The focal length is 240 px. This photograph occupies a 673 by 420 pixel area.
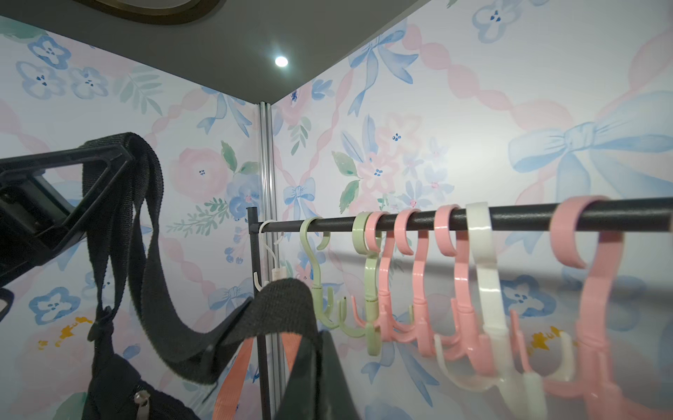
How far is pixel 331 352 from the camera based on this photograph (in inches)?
3.19

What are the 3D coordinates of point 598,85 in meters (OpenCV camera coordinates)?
(0.337, -0.142, 0.286)

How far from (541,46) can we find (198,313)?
82.9cm

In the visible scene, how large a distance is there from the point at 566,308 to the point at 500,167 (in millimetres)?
192

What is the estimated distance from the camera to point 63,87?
1.493ft

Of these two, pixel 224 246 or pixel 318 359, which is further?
pixel 224 246

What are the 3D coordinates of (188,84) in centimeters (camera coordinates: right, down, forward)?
(-34.8, -30.8, 61.8)

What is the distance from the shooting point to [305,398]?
0.06 meters

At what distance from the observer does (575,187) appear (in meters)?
0.30

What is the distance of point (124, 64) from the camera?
0.52 metres

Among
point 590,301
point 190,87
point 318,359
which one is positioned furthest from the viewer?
point 190,87

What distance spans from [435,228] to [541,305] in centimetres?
27.3

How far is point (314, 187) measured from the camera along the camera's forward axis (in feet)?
2.11

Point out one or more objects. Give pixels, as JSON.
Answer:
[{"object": "strap", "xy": [153, 291]}]

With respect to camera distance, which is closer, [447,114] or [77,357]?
[447,114]

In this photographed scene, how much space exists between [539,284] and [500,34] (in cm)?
34.6

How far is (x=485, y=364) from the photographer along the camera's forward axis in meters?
0.16

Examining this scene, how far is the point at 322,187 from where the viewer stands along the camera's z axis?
62.3cm
